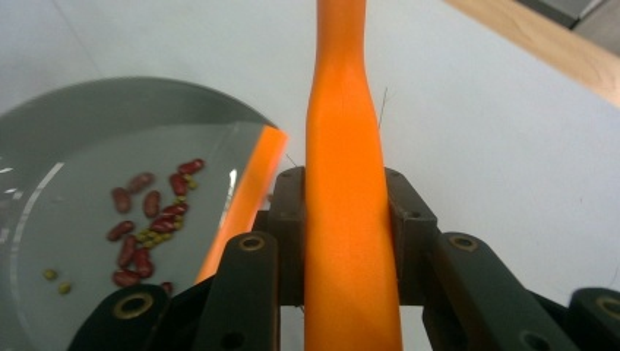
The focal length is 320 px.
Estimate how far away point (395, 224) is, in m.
0.080
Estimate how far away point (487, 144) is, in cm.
21.7
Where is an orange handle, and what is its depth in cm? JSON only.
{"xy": [351, 293], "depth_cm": 7.3}
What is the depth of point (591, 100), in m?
0.240
